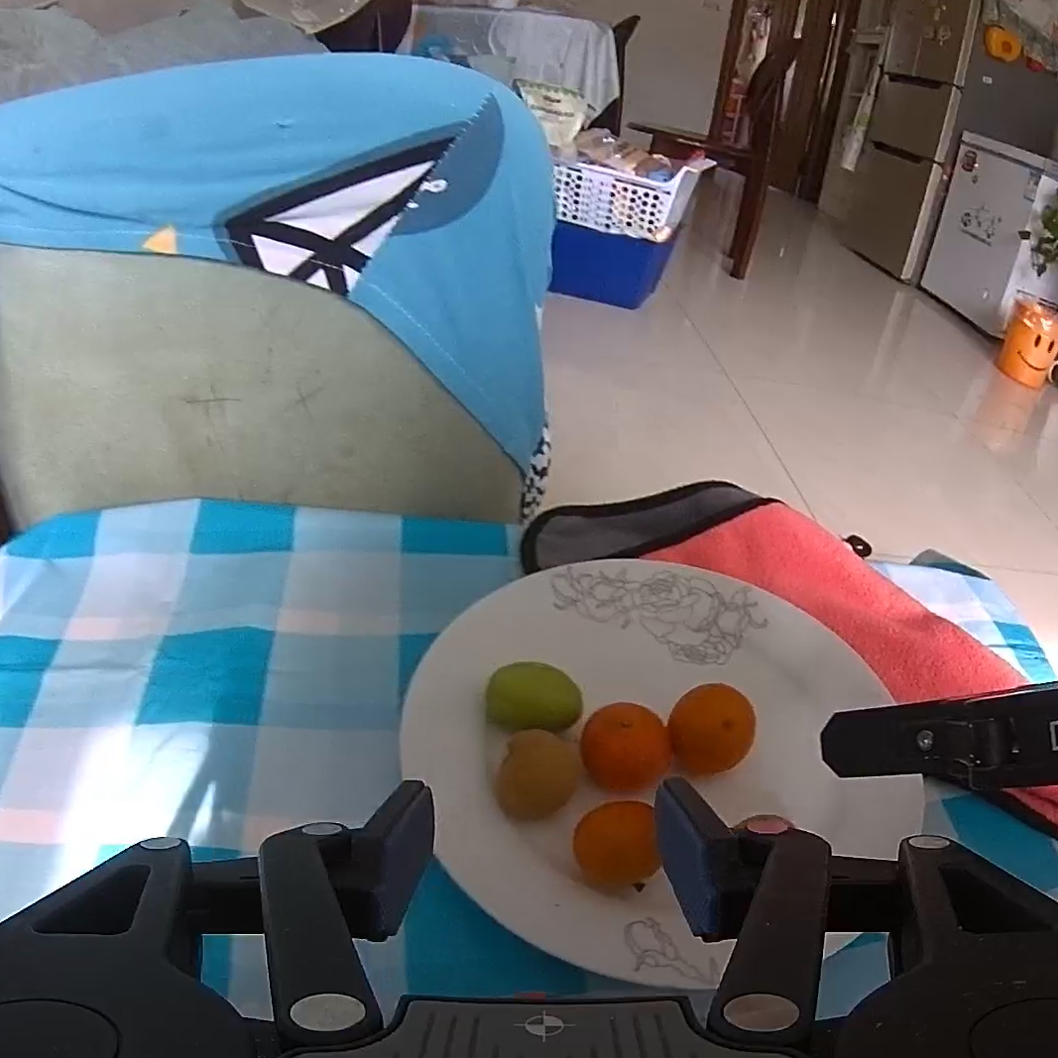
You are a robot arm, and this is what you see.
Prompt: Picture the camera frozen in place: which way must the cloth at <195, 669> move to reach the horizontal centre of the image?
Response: right

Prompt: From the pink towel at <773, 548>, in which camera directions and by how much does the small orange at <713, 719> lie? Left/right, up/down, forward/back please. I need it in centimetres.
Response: 5.4 centimetres left, 7.1 centimetres down, 10.0 centimetres back

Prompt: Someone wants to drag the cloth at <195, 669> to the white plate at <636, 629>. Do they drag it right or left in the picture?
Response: right

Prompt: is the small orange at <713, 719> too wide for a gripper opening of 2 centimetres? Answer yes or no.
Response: yes

